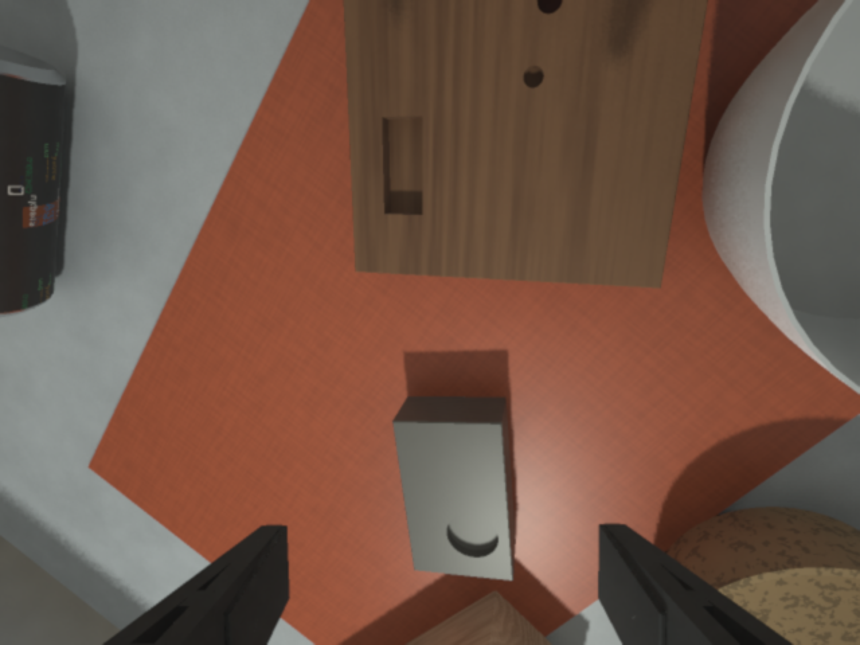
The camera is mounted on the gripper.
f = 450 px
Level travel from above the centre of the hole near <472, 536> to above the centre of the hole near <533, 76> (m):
0.198
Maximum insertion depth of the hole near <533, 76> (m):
0.005
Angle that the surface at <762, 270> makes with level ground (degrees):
88
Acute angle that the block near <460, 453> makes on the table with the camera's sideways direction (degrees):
84
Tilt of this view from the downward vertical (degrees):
22
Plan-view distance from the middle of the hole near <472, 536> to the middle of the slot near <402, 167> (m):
0.171
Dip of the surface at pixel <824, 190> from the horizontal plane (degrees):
0
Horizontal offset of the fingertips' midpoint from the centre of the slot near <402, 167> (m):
0.086
